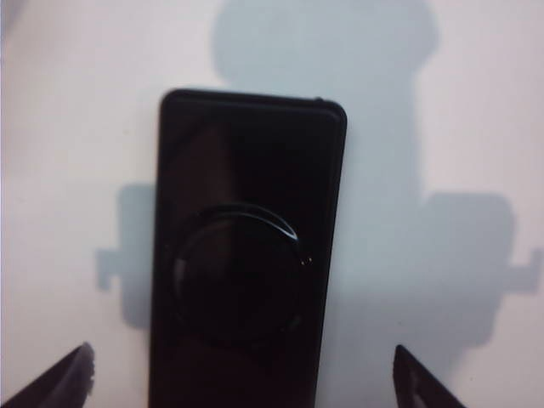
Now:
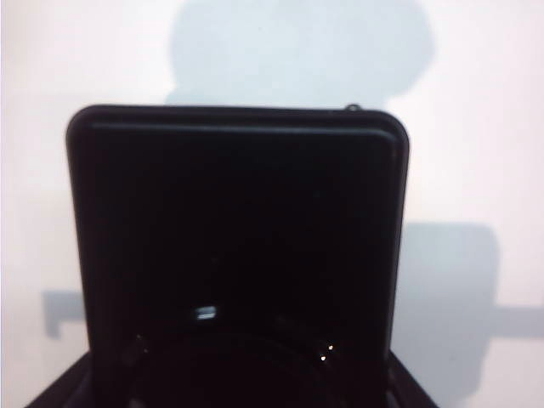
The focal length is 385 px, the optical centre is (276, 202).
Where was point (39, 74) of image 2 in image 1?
[67, 67]
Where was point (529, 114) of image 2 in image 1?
[477, 118]
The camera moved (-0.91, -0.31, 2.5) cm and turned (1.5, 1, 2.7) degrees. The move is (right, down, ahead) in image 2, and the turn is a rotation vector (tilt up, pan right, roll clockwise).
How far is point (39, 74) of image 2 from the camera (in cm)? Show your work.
Same point in image 1: (67, 67)
Lens distortion: small
With the camera's turn undone = (67, 67) rotated by (-1.5, -1, -2.7) degrees = (54, 87)
Shift in x = 54 - 39 = 15 px
Pixels from centre = 54 - 276 = -222 px
Depth = (focal length · move right - pixels from centre · move ahead) / shift = (385 · (-0.91) - (-222) · 2.5) / 15 = (-350.35 - (-555)) / 15 = 204.65 / 15 = 13.6 cm
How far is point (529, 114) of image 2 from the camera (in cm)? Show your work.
Same point in image 1: (477, 118)
Lens distortion: small
With the camera's turn undone = (477, 118) rotated by (-1.5, -1, -2.7) degrees = (464, 120)
Shift in x = 464 - 529 = -65 px
Pixels from centre = 464 - 276 = 188 px
Depth = (focal length · move right - pixels from centre · move ahead) / shift = (385 · (-0.91) - 188 · 2.5) / (-65) = (-350.35 - 470) / (-65) = -820.35 / (-65) = 12.6 cm
